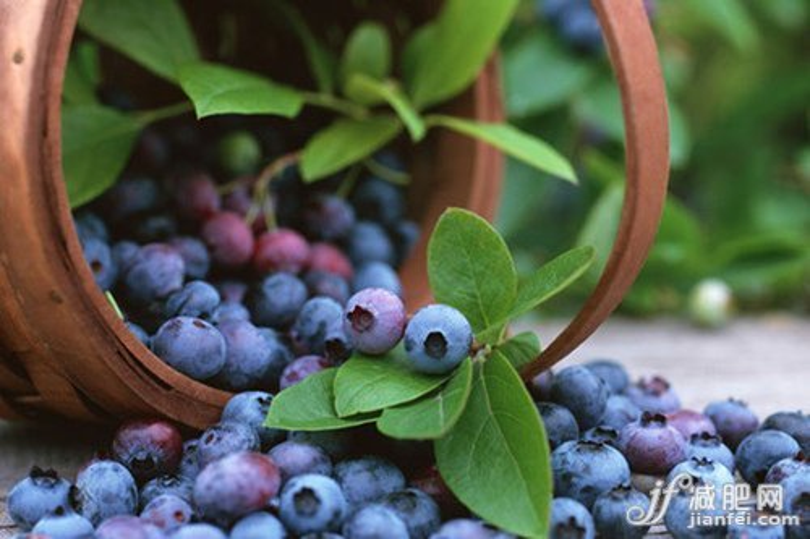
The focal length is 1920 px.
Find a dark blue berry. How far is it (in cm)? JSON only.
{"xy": [438, 339], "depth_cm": 38.7}
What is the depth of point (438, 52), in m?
0.504
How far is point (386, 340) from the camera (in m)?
0.398
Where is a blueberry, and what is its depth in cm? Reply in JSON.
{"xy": [235, 486], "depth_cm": 36.4}
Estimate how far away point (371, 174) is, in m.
0.524
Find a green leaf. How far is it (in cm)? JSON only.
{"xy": [499, 454], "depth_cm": 36.9}
